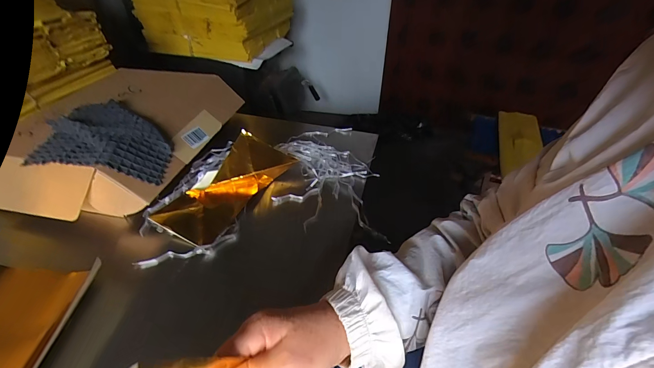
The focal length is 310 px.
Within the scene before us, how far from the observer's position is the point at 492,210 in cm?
28.4

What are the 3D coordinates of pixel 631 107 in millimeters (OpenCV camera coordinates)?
(164, -41, 167)

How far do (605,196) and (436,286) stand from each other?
0.139 meters

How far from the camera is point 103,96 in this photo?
604 millimetres

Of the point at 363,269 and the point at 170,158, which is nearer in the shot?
the point at 363,269

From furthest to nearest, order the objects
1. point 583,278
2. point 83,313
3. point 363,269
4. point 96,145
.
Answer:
1. point 96,145
2. point 83,313
3. point 363,269
4. point 583,278

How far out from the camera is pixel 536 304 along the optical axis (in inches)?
6.96

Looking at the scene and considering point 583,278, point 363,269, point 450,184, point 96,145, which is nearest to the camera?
point 583,278

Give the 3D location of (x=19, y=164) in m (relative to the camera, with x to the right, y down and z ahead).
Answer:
(-0.446, -0.028, 0.450)

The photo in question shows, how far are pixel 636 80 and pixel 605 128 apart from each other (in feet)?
0.098

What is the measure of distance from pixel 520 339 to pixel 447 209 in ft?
3.595

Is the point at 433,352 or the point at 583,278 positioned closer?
the point at 583,278

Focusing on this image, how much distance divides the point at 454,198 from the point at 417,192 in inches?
5.47

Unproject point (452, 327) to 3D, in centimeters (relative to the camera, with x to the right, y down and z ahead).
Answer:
(8.6, 9.8, 21.2)

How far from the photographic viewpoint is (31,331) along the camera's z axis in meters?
0.369

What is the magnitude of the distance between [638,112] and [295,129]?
599 mm

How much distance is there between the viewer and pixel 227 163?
1.638 ft

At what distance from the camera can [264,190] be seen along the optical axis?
54.0cm

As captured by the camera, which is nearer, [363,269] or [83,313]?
[363,269]

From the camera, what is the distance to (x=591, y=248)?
16.2 cm

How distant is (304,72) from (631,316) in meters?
1.263

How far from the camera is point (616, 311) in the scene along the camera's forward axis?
0.420ft

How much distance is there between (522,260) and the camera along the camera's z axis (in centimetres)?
18.9
